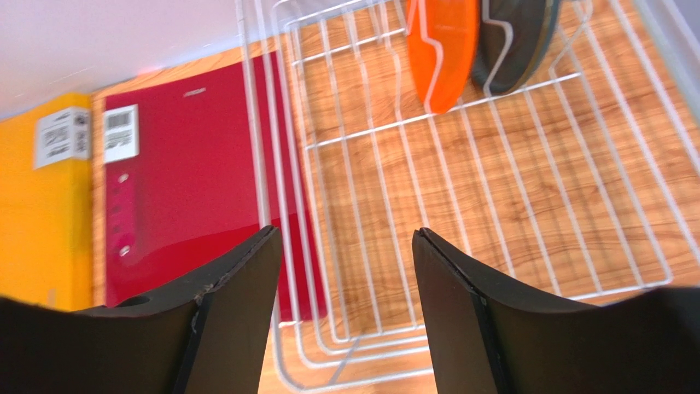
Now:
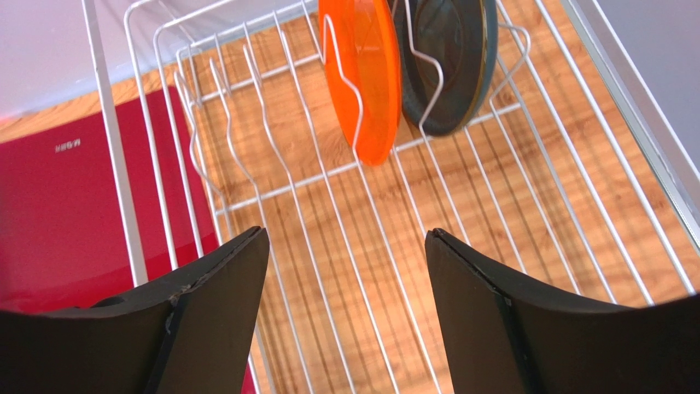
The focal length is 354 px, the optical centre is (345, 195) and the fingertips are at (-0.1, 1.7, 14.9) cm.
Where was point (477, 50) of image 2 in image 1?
[540, 18]
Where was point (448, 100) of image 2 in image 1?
[511, 66]
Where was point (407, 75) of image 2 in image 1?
[478, 46]
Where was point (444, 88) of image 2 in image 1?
[509, 53]
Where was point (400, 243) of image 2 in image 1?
[459, 188]
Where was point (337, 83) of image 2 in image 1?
[417, 50]
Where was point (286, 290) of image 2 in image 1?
[359, 217]
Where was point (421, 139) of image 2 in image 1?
[486, 99]
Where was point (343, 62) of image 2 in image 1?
[426, 27]
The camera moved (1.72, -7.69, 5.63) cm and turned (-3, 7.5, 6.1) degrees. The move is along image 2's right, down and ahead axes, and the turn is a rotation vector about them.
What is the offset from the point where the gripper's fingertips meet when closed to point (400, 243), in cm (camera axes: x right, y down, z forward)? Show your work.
In image 1: (459, 188)
Lens distortion: small
Corrected for the turn = (459, 188) rotated by (3, -7.5, -6.1) degrees = (408, 161)
Disparity in y = 161 - 243 = -82 px
Pixels from centre = 161 - 195 = -34 px
Depth = (focal length × move down - pixels from centre × move ahead) / disparity = (354 × (-7.69) - (-34) × 5.63) / (-82) = (-2722.26 - (-191.42)) / (-82) = -2530.84 / (-82) = 30.9 cm
Right of the camera = (x - centre x) × depth / focal length = (400 - 345) × 30.9 / 354 = 4.8 cm
Down from the camera = (y - centre y) × depth / focal length = (243 - 195) × 30.9 / 354 = 4.2 cm
Offset = (right, down, depth) - fingertips = (4.8, 4.2, 30.9) - (-0.1, 1.7, 14.9) = (4.9, 2.5, 16.0) cm
Between the fingers? no
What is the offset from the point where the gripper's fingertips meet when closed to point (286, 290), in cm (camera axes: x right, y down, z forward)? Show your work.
In image 1: (359, 217)
Lens distortion: small
Corrected for the turn = (359, 217) rotated by (3, -7.5, -6.1) degrees = (314, 199)
Disparity in y = 199 - 290 = -91 px
Pixels from centre = 199 - 195 = 4 px
Depth = (focal length × move down - pixels from centre × move ahead) / disparity = (354 × (-7.69) - 4 × 5.63) / (-91) = (-2722.26 - 22.52) / (-91) = -2744.78 / (-91) = 30.2 cm
Right of the camera = (x - centre x) × depth / focal length = (286 - 345) × 30.2 / 354 = -5.0 cm
Down from the camera = (y - centre y) × depth / focal length = (290 - 195) × 30.2 / 354 = 8.1 cm
Offset = (right, down, depth) - fingertips = (-5.0, 8.1, 30.2) - (-0.1, 1.7, 14.9) = (-4.9, 6.4, 15.3) cm
Between the fingers? no
